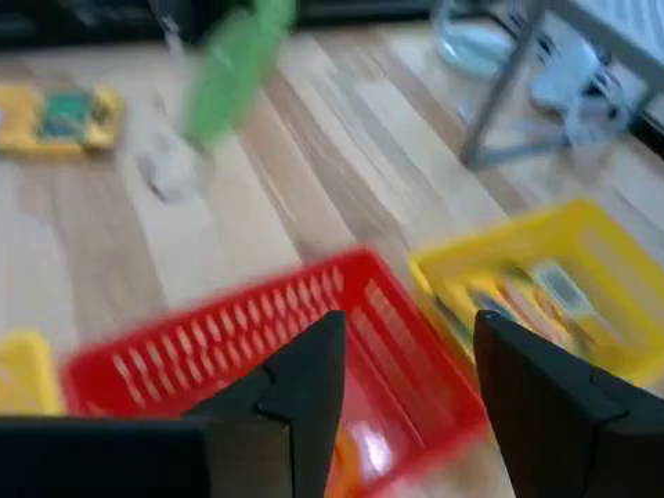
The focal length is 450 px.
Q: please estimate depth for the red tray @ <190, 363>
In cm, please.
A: 22.9
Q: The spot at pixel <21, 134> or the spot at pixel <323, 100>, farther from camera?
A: spot at pixel <323, 100>
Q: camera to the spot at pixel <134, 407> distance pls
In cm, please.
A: 22.6
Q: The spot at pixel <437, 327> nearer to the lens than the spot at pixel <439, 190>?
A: yes
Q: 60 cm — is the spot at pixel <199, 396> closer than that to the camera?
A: yes
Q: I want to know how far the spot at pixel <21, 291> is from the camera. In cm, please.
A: 26.9
